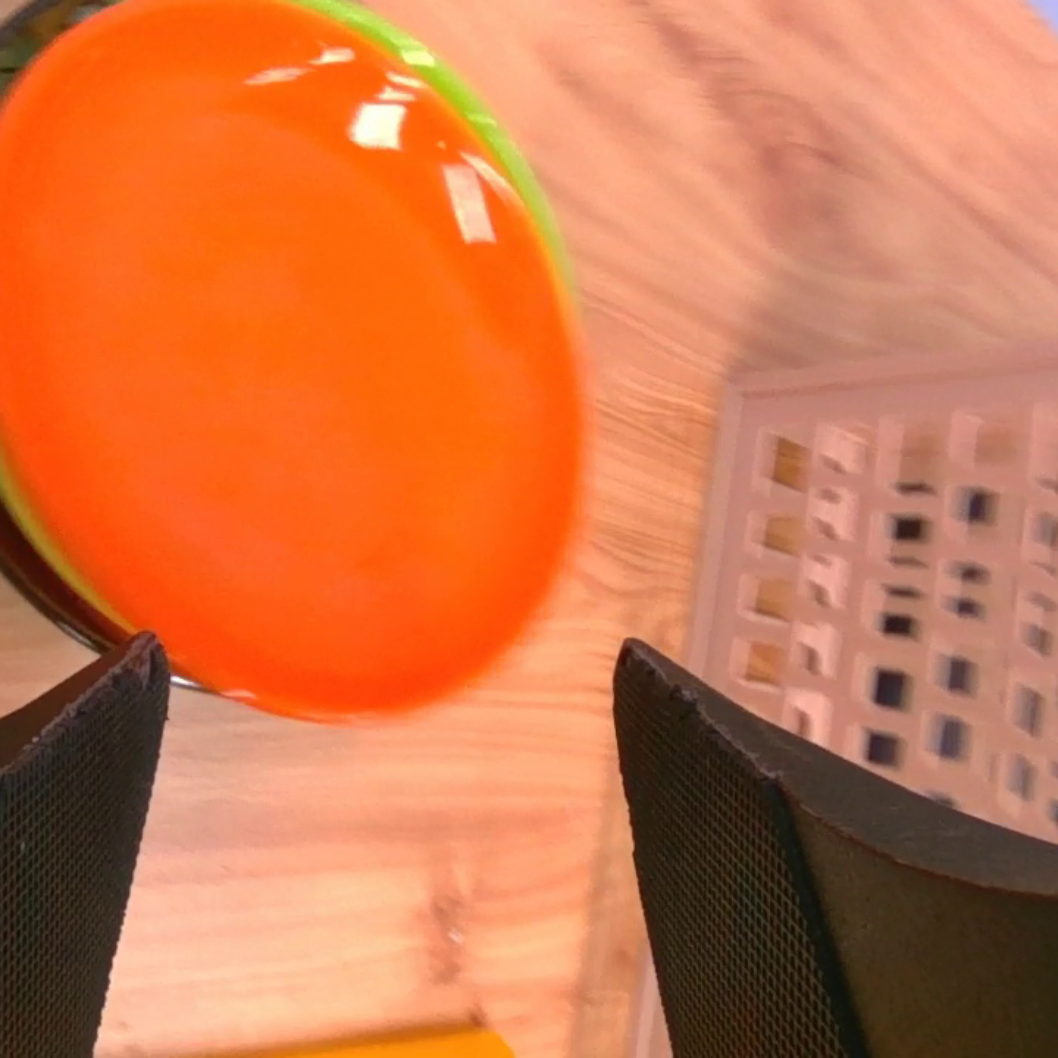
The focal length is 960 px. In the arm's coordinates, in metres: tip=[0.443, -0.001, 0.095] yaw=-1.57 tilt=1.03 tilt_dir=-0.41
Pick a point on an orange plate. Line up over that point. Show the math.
Orange plate: pixel (268, 351)
Going straight down, the gripper lands at: (239, 636)
Error right in the image ~ 0.009 m
Error up in the image ~ 0.061 m
Image right, in the arm's axes = (cos(yaw), sin(yaw)) = (cos(-1.57), sin(-1.57)) = (0.001, -1.000)
Image up, in the arm's axes = (-sin(yaw), cos(yaw)) = (1.000, 0.001)
Move = error right * image right + error up * image up = 0.009 * (0.001, -1.000) + 0.061 * (1.000, 0.001) = (0.061, -0.009) m
New position = tip + move = (0.443, -0.001) + (0.061, -0.009) = (0.504, -0.010) m
Distance to move = sqrt(0.061**2 + (-0.009)**2) = 0.062 m
Already lined up (within 0.02 m)? 0.062 >= 0.02, so no
